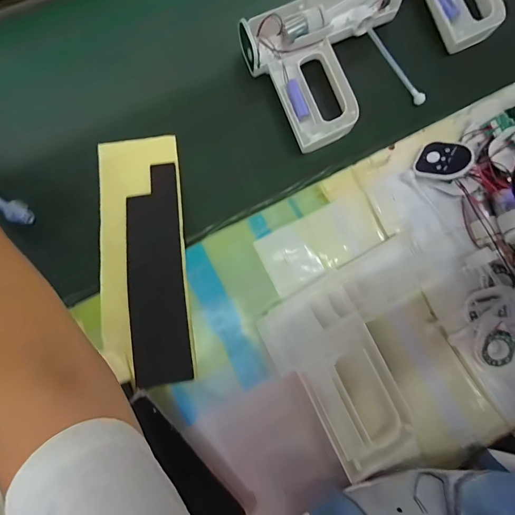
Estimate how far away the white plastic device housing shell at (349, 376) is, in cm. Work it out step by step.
Endpoints: (325, 273), (417, 456)
Physical size ≈ 21.7 cm
Size in pixels = √((417 − 325)² + (456 − 273)²) = 205 px
Focal length ≈ 320 px
Distance = focal length × physical size ÷ size in pixels = 320 × 21.7 ÷ 205 = 33.9 cm
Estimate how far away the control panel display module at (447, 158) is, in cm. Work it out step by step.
Endpoints: (415, 160), (473, 164)
Physical size ≈ 6.7 cm
Size in pixels = √((473 − 415)² + (164 − 160)²) = 58 px
Distance = focal length × physical size ÷ size in pixels = 320 × 6.7 ÷ 58 = 37.0 cm
